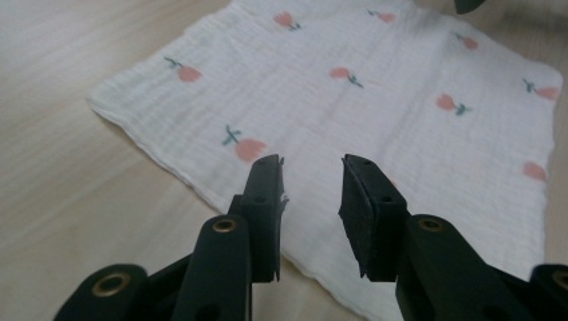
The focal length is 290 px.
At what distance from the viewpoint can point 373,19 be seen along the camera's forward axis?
0.274m

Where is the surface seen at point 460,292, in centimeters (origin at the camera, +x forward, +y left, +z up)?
(5.1, -3.1, -2.3)

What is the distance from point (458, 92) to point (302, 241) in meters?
0.184

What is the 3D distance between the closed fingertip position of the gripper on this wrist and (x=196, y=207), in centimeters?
7.0

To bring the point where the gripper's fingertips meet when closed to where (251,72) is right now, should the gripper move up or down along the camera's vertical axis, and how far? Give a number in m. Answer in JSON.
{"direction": "up", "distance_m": 0.071}

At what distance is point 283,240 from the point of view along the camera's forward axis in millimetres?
150

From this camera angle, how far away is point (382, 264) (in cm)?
7.7

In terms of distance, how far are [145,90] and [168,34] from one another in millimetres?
61

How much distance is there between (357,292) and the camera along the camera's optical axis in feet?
0.464

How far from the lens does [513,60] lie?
27.1cm

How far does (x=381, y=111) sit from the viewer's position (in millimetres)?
210

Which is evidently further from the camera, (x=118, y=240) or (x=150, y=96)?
(x=150, y=96)

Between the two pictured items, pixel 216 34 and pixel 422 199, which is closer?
pixel 422 199

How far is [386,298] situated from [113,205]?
144 millimetres

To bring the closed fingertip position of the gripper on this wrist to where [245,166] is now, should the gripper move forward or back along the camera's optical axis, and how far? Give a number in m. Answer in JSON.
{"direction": "forward", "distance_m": 0.056}

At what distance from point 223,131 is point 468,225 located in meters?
0.157

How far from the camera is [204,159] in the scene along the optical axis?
0.550ft

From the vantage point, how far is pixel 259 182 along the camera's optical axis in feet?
0.282

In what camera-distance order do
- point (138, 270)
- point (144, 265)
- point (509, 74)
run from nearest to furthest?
point (138, 270) → point (144, 265) → point (509, 74)

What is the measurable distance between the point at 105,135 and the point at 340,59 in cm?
17.7

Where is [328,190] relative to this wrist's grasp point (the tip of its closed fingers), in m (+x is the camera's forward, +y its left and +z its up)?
(0.055, -0.016, -0.010)

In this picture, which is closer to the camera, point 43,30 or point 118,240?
point 118,240

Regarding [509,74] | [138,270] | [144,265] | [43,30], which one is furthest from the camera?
[509,74]

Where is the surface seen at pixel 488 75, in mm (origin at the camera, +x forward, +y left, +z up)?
(252, -179, 75)

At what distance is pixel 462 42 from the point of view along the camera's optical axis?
0.276 m

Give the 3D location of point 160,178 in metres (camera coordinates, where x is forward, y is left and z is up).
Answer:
(0.158, 0.067, -0.010)

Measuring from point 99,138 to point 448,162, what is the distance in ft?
0.712
